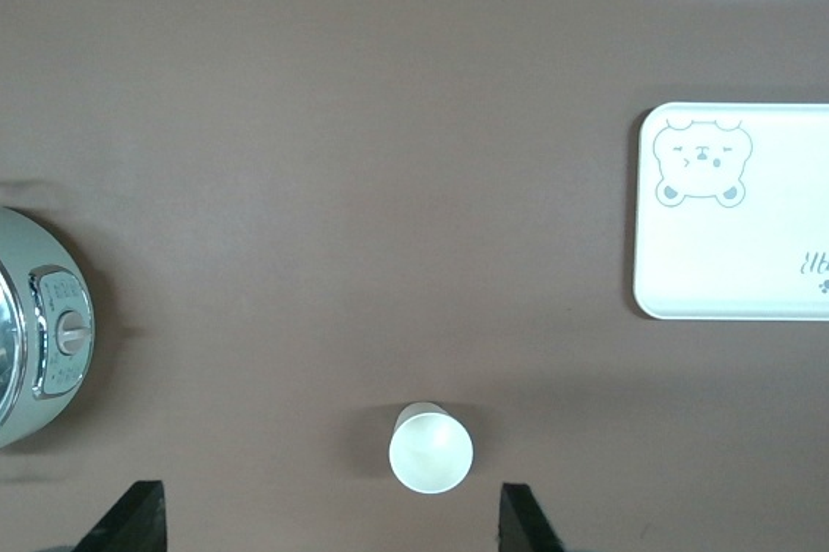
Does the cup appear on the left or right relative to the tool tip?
right
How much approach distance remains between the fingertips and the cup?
348 millimetres
